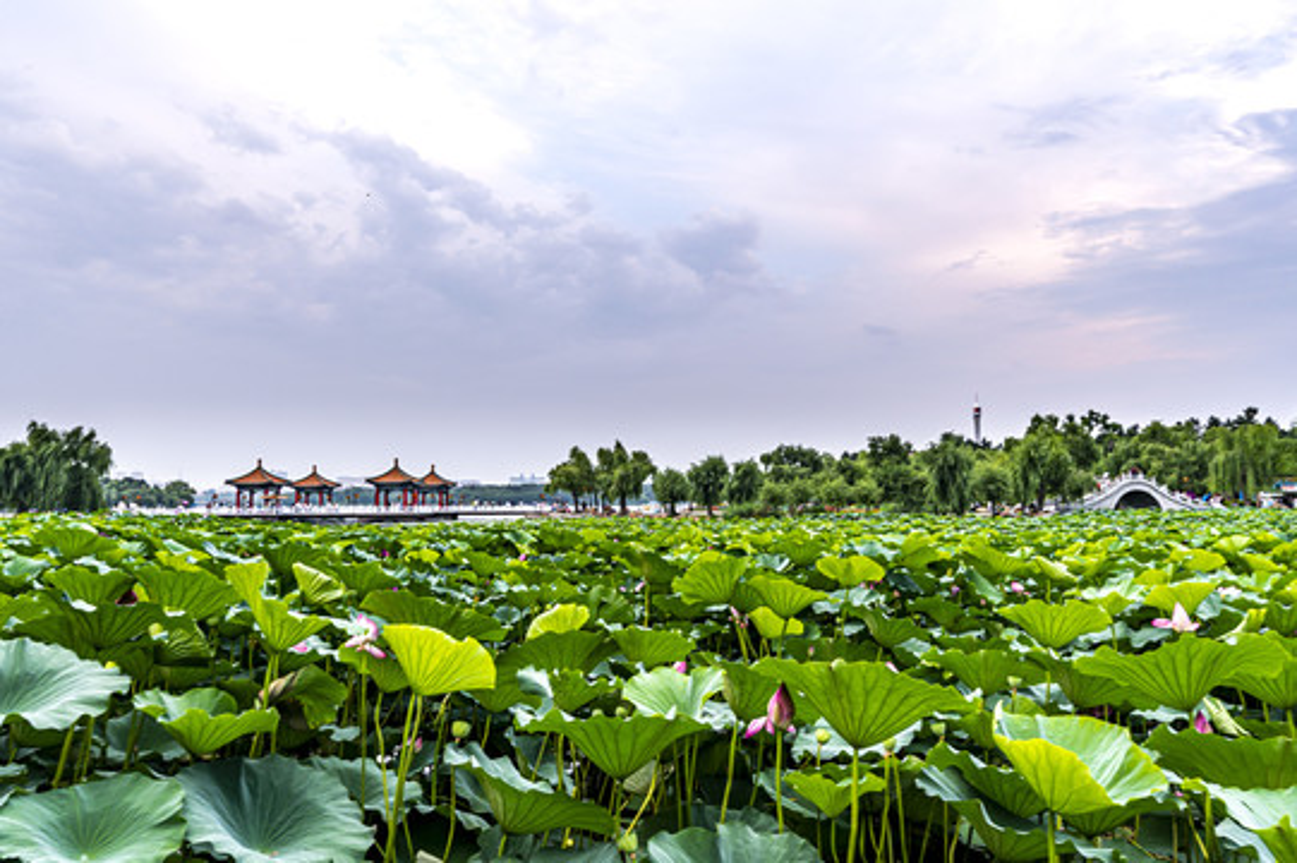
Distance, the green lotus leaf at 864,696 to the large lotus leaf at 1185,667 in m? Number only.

0.78

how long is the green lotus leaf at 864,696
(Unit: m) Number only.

0.47

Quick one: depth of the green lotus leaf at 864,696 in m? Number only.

1.87

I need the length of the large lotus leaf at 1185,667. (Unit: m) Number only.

0.48

